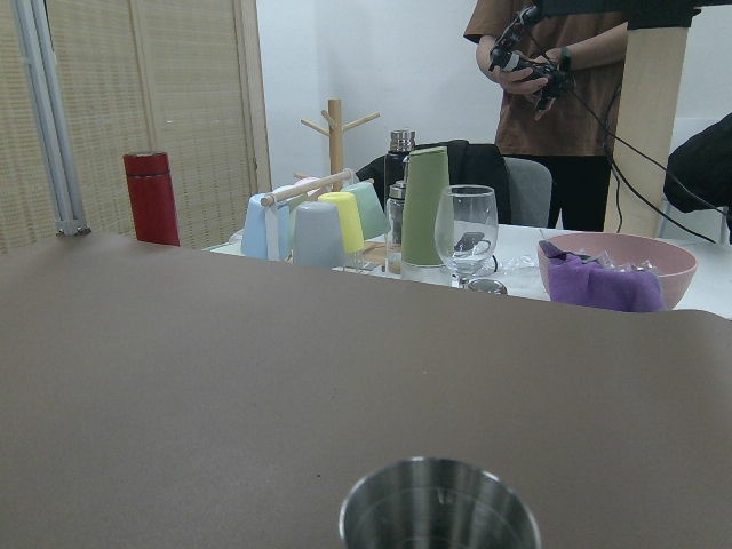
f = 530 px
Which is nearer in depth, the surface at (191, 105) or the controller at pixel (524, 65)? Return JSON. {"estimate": "controller at pixel (524, 65)"}
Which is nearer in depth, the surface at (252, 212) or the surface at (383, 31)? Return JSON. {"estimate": "surface at (252, 212)"}
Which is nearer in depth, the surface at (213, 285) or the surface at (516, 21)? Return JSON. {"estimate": "surface at (213, 285)"}
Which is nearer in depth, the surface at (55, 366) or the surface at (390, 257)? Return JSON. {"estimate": "surface at (55, 366)"}
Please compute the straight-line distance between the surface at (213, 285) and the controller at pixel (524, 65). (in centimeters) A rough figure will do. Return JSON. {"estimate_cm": 98}
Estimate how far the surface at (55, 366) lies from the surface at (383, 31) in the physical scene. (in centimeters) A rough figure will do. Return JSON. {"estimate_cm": 232}
